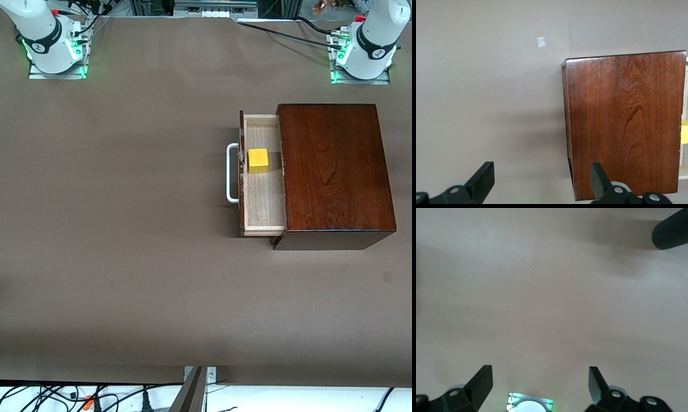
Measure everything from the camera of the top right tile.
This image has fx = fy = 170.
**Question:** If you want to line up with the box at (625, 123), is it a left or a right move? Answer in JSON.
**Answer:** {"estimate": "right"}

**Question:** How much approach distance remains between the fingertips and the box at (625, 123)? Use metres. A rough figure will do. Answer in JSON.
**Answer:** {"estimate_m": 0.21}

